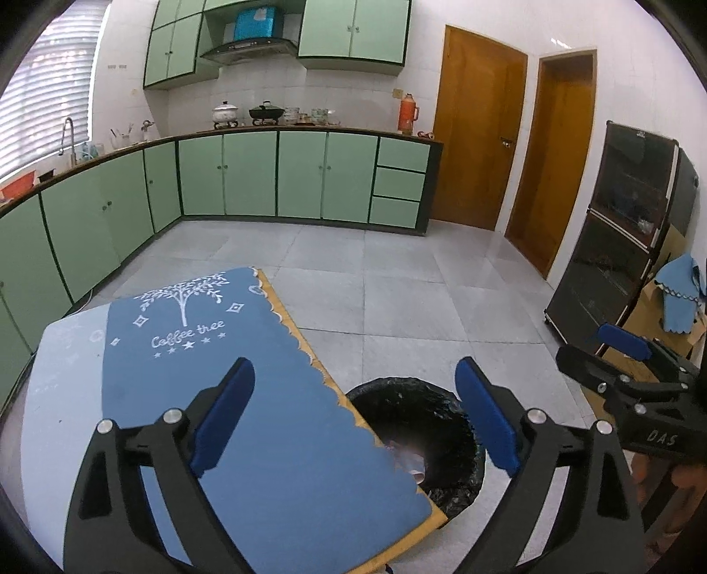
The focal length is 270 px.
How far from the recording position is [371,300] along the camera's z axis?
4.489 ft

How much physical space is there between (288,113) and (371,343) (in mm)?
1765

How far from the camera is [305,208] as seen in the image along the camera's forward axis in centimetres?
202.5

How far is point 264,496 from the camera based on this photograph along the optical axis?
7.92 inches

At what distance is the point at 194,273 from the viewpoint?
1.398m

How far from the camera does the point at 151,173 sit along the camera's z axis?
1461mm

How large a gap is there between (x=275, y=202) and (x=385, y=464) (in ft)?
6.778

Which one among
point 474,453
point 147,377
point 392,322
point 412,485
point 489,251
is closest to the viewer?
point 412,485

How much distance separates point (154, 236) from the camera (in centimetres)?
168.7

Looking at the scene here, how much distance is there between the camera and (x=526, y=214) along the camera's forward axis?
2.304 metres

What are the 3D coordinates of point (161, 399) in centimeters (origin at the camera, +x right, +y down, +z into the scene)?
(-25.4, 14.3, 26.4)

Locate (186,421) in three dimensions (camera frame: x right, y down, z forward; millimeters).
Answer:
(-52, 40, 64)

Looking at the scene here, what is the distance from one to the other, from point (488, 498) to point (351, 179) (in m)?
2.009

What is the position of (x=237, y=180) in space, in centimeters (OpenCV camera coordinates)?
(-94.1, -86.6, 188.6)

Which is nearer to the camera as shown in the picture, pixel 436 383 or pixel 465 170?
pixel 436 383

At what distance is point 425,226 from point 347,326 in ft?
4.145

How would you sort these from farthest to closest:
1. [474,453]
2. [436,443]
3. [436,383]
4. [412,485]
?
[436,383]
[436,443]
[474,453]
[412,485]

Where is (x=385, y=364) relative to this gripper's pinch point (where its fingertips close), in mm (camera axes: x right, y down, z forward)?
(117, 257, 890)

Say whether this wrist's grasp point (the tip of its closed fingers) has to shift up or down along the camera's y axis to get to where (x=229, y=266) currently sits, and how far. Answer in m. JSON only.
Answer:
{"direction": "up", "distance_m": 0.171}

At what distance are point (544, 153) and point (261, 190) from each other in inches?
103.37

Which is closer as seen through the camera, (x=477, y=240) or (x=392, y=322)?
(x=392, y=322)

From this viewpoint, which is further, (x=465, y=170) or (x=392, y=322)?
(x=465, y=170)

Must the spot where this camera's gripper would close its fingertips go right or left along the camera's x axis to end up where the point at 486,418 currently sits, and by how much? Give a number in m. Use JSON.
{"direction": "right", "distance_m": 0.043}

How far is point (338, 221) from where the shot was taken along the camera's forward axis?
6.837ft

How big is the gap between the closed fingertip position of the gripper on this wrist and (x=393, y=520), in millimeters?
206

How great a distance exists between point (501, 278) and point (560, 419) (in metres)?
1.129

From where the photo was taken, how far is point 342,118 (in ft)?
6.795
